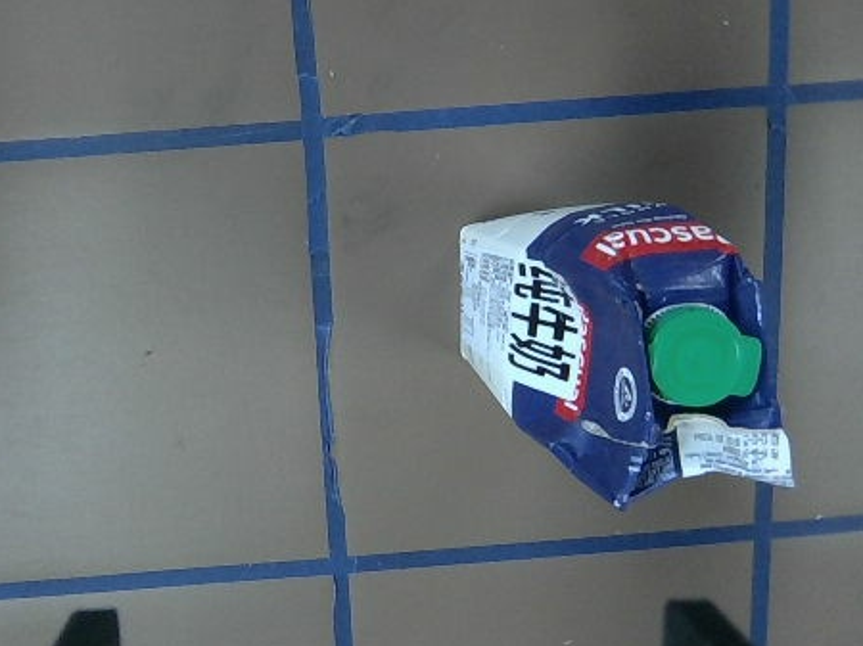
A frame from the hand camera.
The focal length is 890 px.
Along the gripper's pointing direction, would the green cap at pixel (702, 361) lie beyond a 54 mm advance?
yep
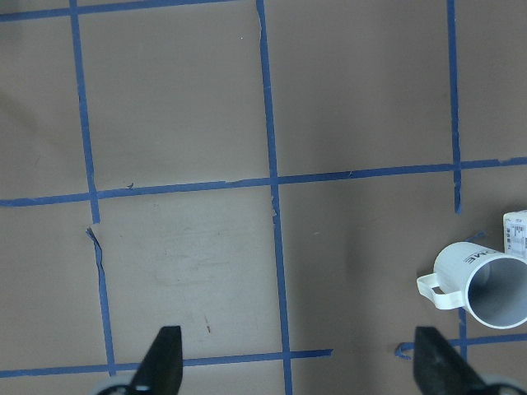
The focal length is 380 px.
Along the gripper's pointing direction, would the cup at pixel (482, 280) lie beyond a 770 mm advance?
nope
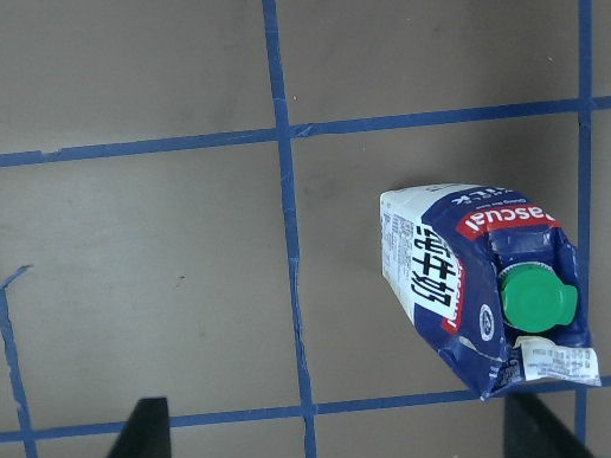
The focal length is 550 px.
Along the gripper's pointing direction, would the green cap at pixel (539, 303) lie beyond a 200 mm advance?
nope
